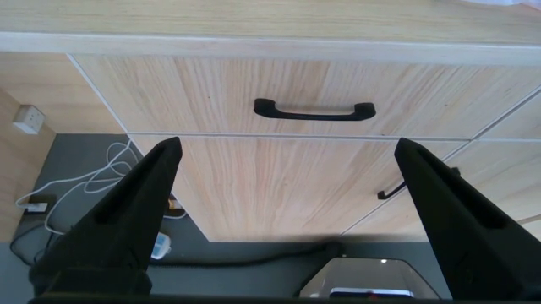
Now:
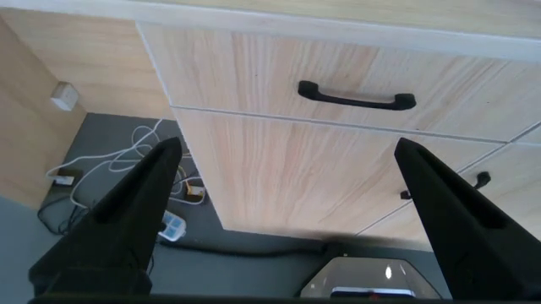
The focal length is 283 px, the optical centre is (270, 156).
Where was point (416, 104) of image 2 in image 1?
[376, 112]
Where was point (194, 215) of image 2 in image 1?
[178, 230]
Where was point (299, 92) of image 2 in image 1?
[256, 110]
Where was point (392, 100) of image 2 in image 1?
[352, 111]
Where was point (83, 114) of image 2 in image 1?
[51, 136]
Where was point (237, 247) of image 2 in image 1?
[225, 258]
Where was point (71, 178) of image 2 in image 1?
[44, 205]
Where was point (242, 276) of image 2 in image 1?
[232, 287]
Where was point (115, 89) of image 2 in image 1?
[83, 107]
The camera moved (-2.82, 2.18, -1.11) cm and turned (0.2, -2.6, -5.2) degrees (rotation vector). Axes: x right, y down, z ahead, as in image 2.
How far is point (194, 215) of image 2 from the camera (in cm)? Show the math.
In image 1: (178, 230)
Lens distortion: small
With the camera's turn undone = (178, 230) rotated by (-0.2, 2.6, 5.2) degrees = (186, 222)
Disparity in x = 186 - 194 = -8 px, too small to triangulate
Estimated depth ≈ 101.5 cm
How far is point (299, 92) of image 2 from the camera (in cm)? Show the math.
In image 1: (256, 110)
Lens distortion: small
With the camera's turn undone = (256, 110) rotated by (-0.2, 2.6, 5.2) degrees = (273, 111)
Disparity in x = 273 - 299 = -26 px
Pixels from centre = 273 - 270 = 3 px
Depth = (focal length × move right - pixels from centre × move ahead) / disparity = (283 × (-2.82) - 3 × (-1.11)) / (-26) = (-798.06 - (-3.33)) / (-26) = -794.73 / (-26) = 30.6 cm
